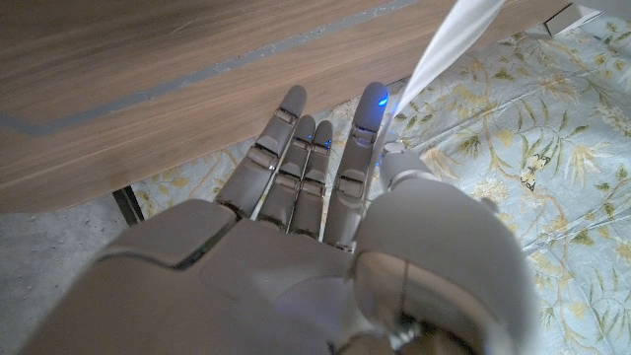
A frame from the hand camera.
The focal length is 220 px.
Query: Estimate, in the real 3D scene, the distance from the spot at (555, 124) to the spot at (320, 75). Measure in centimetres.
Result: 58.2
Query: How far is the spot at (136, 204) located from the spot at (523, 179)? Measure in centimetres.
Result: 91.8
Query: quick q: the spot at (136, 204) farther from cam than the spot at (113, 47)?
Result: Yes
